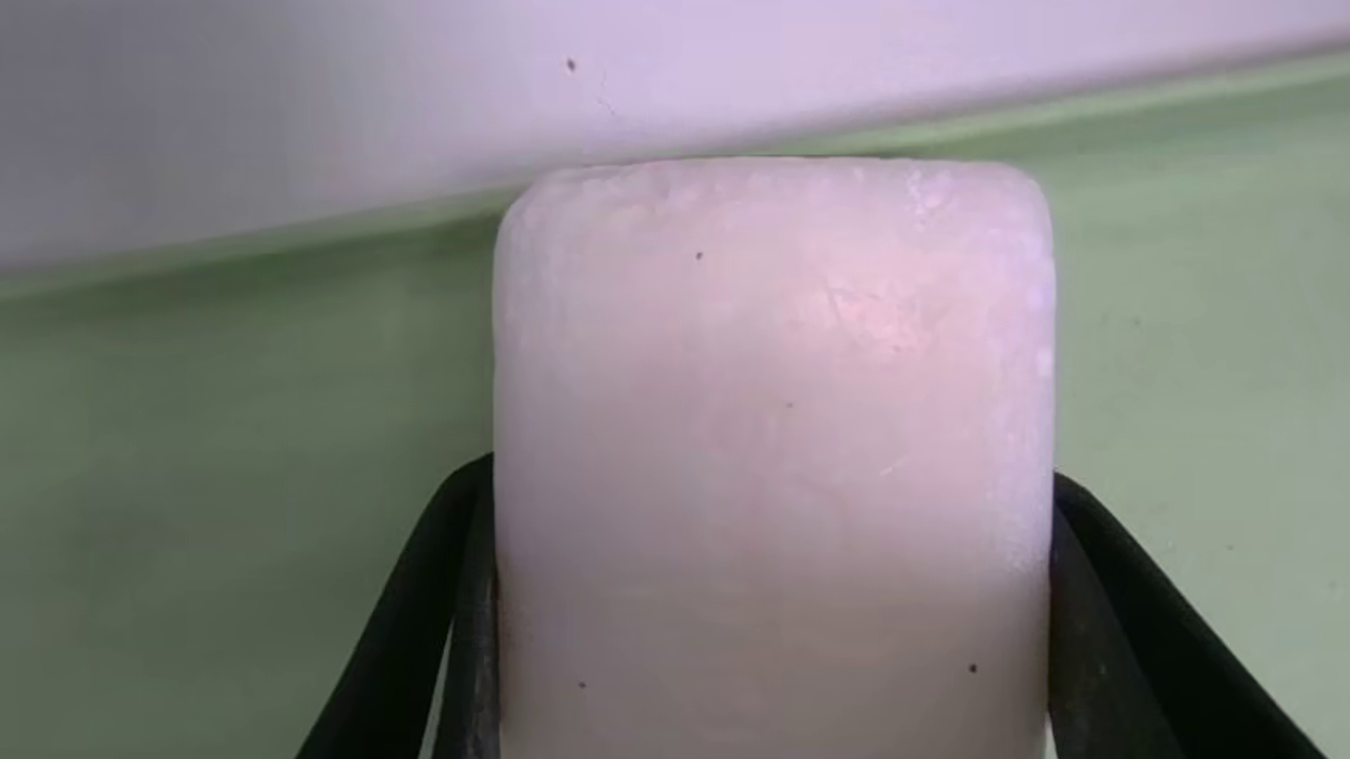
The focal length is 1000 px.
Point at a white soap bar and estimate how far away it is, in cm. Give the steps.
Pixel: (775, 543)
Edge pixels: (495, 551), (1049, 551)
Apparent size = 1049 - 495 = 554 px
True size ≈ 6.4 cm
Depth = focal length · true size / apparent size = 1000 · 6.4 / 554 = 11.6 cm
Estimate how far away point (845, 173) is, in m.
0.113
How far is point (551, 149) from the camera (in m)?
0.138
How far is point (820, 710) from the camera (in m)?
0.114
